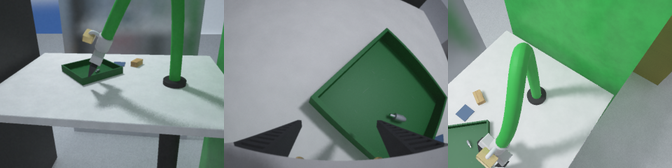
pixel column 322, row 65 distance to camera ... 0.22 m
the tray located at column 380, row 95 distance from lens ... 0.22 m
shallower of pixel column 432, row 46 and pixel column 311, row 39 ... pixel column 311, row 39
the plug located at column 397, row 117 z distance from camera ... 0.20 m
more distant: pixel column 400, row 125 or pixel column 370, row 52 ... pixel column 370, row 52
